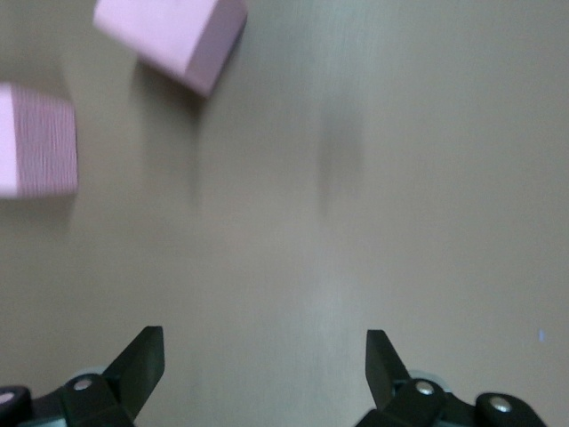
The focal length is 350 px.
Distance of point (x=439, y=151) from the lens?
254 mm
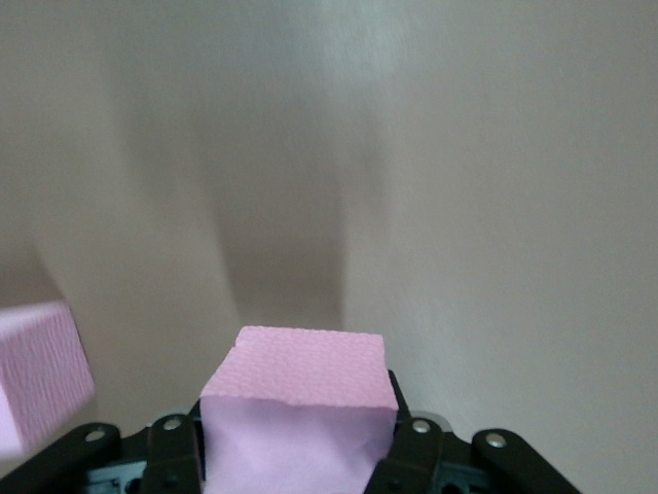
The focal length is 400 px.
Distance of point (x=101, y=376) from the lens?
256 mm
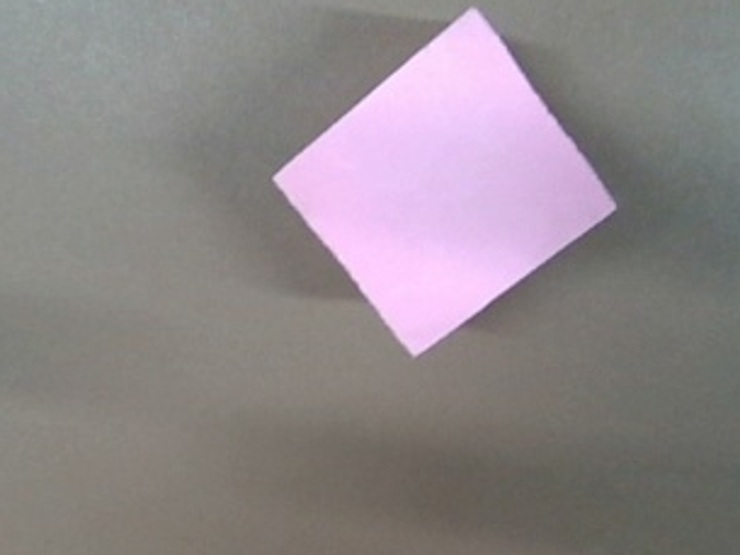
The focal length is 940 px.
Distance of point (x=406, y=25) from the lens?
287 mm
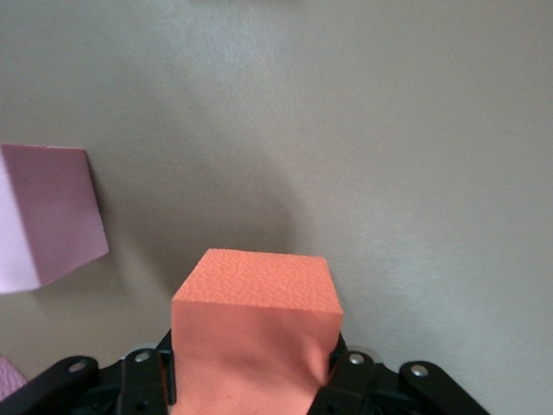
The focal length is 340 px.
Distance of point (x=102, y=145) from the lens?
193 mm
